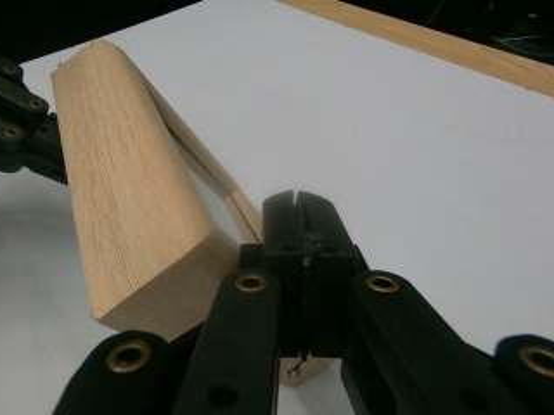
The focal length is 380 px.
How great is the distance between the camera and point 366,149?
28.0 centimetres

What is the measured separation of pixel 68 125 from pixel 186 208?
79 millimetres

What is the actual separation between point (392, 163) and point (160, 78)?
239 mm

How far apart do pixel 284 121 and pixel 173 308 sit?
0.806ft

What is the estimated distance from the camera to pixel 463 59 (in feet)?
1.330

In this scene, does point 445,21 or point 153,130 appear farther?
point 445,21

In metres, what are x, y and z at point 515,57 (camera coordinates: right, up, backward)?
(0.248, 0.157, -0.404)

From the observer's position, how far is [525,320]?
0.615 feet

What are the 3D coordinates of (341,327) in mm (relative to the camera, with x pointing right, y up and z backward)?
(13, -25, -78)

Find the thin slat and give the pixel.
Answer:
[232,203]

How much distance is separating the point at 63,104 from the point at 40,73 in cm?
30.5

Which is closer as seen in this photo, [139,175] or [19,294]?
[139,175]

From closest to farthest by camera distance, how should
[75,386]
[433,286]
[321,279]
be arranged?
[75,386], [321,279], [433,286]

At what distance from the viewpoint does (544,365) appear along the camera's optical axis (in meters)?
0.055

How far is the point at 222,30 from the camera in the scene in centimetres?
43.8

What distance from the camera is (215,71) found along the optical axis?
14.63 inches

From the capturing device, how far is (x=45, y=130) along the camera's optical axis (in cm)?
16.0

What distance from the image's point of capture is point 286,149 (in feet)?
0.931
